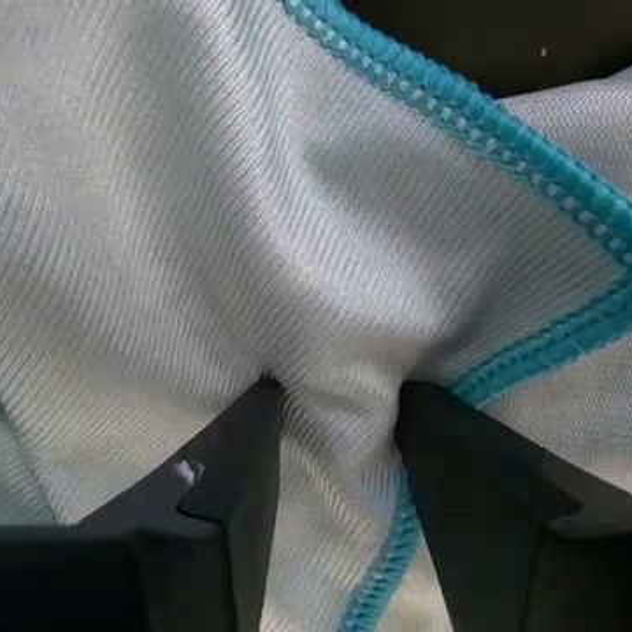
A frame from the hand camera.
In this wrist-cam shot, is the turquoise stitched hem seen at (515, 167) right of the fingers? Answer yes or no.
Yes
